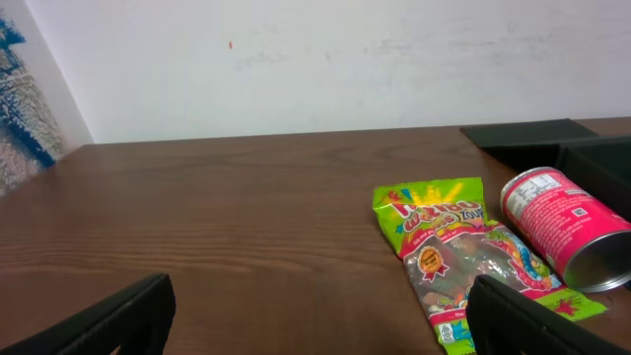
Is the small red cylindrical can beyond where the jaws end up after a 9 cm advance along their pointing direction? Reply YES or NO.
YES

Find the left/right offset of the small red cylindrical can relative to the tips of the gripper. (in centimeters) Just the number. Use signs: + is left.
-21.1

